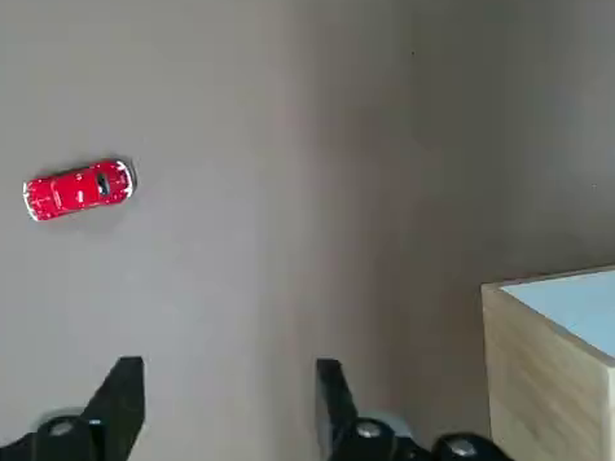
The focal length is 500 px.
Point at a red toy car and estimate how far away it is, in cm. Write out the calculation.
Pixel: (57, 196)
Opposite edges: (26, 203), (130, 177)
Span in pixels = √((130 - 26)² + (203 - 177)²) = 107 px
Physical span ≈ 11.3 cm
Depth = focal length · physical span / span in pixels = 500 · 11.3 / 107 = 52.8 cm
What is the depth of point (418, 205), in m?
0.55
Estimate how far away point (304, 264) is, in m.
0.56
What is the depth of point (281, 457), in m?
0.60
